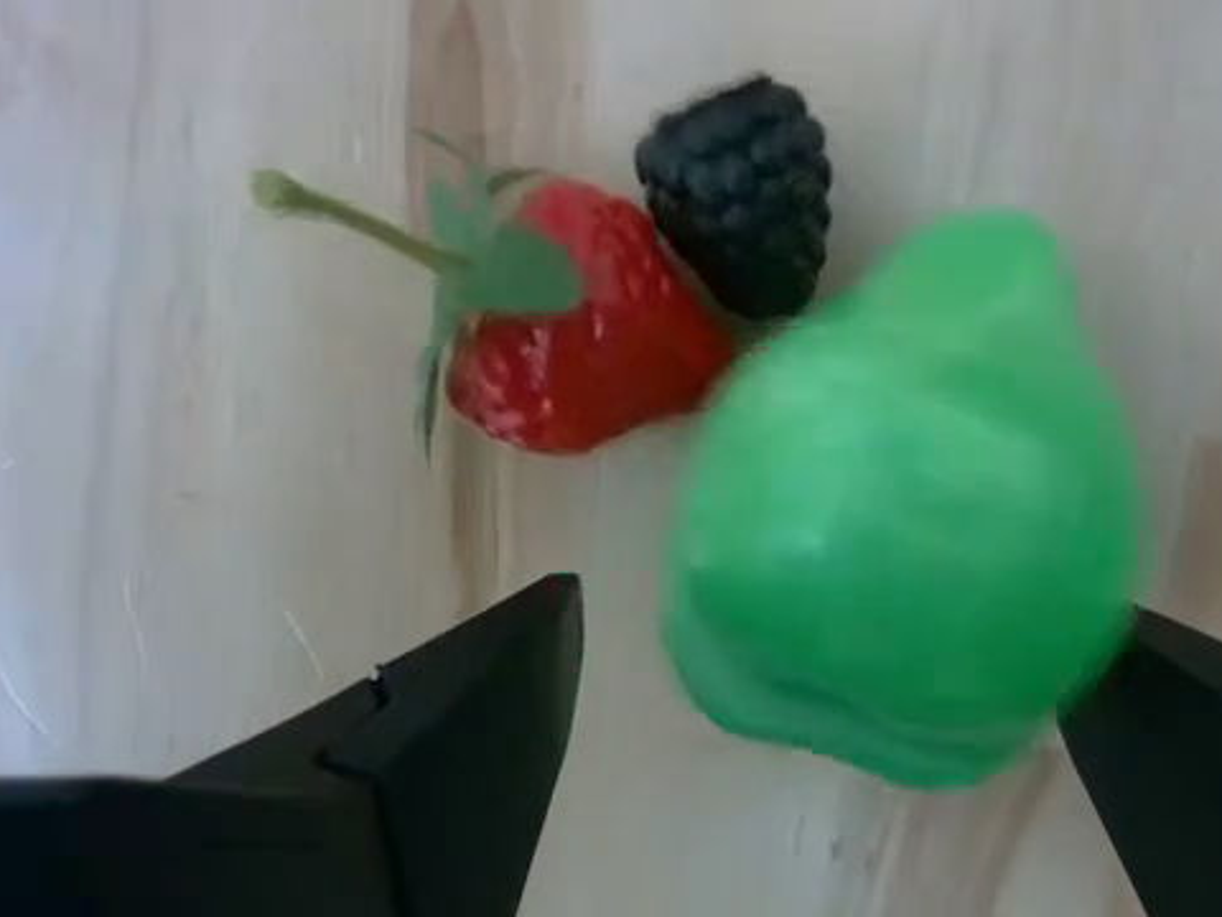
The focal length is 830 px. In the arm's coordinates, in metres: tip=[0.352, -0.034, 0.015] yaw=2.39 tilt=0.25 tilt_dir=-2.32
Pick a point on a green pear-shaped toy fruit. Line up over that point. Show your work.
Green pear-shaped toy fruit: pixel (902, 551)
Going straight down, the gripper lands at: (814, 610)
Gap right in the picture ~ 0.005 m
Gap up in the picture ~ 0.015 m
Picture right, in the arm's axes = (cos(yaw), sin(yaw)) = (cos(2.39), sin(2.39)) = (-0.731, 0.683)
Picture up, in the arm's axes = (-sin(yaw), cos(yaw)) = (-0.683, -0.731)
Move = gap right * picture right + gap up * picture up = 0.005 * (-0.731, 0.683) + 0.015 * (-0.683, -0.731) = (-0.014, -0.008) m
New position = tip + move = (0.352, -0.034) + (-0.014, -0.008) = (0.338, -0.042) m
Distance to move = sqrt((-0.014)**2 + (-0.008)**2) = 0.016 m
Lined up before the move (within 0.02 m)? 0.016 < 0.02, so yes
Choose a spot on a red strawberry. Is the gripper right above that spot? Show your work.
Red strawberry: pixel (568, 378)
Going straight down, the gripper lands at: (814, 610)
Gap right in the picture ~ -0.029 m
Gap up in the picture ~ 0.031 m
Picture right, in the arm's axes = (cos(yaw), sin(yaw)) = (cos(2.39), sin(2.39)) = (-0.731, 0.683)
Picture up, in the arm's axes = (-sin(yaw), cos(yaw)) = (-0.683, -0.731)
Move = gap right * picture right + gap up * picture up = -0.029 * (-0.731, 0.683) + 0.031 * (-0.683, -0.731) = (0.000, -0.042) m
New position = tip + move = (0.352, -0.034) + (0.000, -0.042) = (0.352, -0.076) m
Distance to move = sqrt(0.000**2 + (-0.042)**2) = 0.042 m
Lined up (within 0.02 m)? 0.042 >= 0.02, so no
